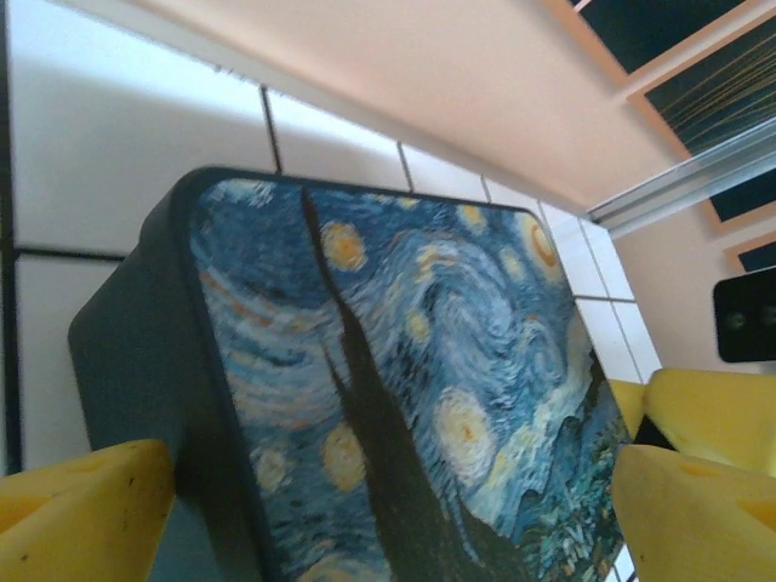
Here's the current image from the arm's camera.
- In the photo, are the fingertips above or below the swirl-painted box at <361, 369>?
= below
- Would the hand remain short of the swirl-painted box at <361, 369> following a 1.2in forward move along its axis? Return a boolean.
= false
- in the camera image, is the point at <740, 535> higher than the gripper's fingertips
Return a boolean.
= false
